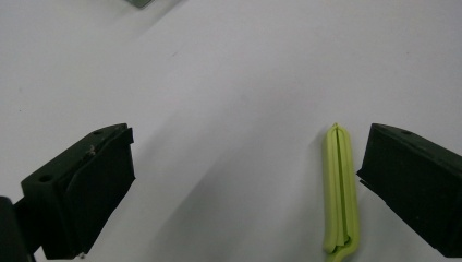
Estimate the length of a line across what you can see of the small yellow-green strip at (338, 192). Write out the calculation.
Physical size ≈ 1.3 cm
Edge pixels: (324, 192), (355, 192)
Apparent size = 355 − 324 = 31 px
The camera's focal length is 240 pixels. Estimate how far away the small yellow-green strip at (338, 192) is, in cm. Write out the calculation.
Depth = focal length × physical size / apparent size = 240 × 1.3 / 31 = 10.1 cm
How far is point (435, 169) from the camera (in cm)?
6.4
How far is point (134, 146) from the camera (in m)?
0.135
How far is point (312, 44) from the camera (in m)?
0.150
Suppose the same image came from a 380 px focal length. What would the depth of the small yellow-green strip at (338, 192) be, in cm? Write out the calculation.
Depth = focal length × physical size / apparent size = 380 × 1.3 / 31 = 15.9 cm
